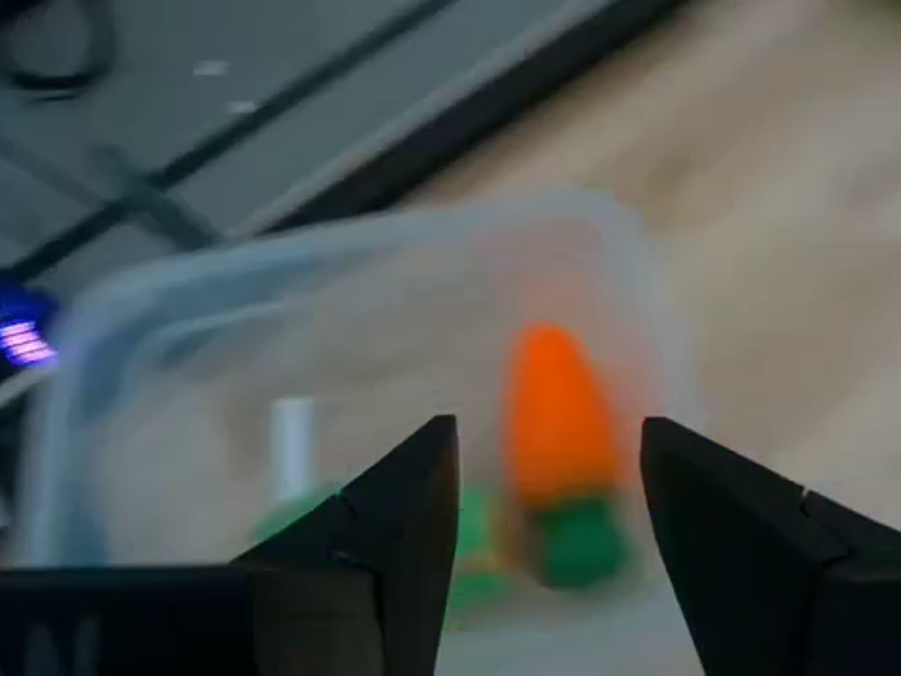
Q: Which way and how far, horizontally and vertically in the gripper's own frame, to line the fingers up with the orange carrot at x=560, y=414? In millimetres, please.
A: It's 10 millimetres right and 35 millimetres down in the gripper's frame.
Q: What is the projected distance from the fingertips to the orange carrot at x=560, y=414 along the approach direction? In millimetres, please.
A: Roughly 85 millimetres.
